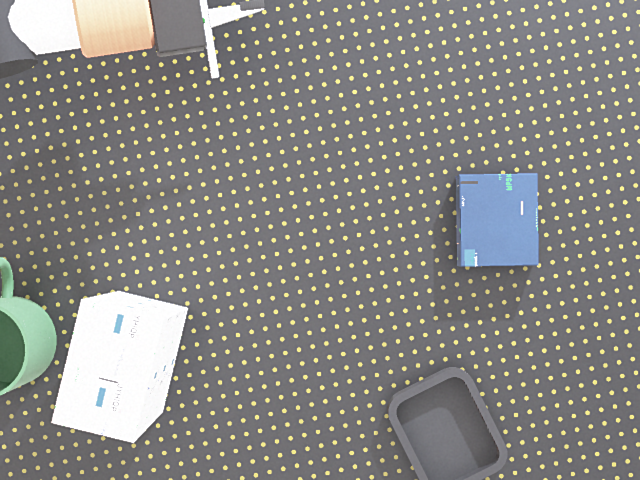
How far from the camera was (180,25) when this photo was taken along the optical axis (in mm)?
1007

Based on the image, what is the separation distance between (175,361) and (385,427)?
0.202 metres

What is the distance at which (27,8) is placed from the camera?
0.993 metres

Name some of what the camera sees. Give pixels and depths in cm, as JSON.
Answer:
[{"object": "box", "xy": [119, 365], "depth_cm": 96.2}]

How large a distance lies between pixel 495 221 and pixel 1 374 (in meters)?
0.471

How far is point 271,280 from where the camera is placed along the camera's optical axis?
44.96 inches

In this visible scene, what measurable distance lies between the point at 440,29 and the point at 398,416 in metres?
0.358

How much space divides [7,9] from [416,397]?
0.494 meters

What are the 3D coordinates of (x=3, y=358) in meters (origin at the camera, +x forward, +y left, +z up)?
(1.138, 0.290, -0.109)

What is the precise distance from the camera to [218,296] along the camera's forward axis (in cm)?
114.2

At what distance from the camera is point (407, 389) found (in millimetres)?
1126

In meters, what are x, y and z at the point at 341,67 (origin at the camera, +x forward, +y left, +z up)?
(1.143, -0.020, 0.159)

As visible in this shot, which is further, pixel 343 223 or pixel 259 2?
pixel 343 223

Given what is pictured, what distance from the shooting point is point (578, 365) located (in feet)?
3.746

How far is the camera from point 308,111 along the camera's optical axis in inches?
44.99

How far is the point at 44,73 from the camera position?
1.143 metres

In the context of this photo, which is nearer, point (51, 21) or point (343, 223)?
point (51, 21)
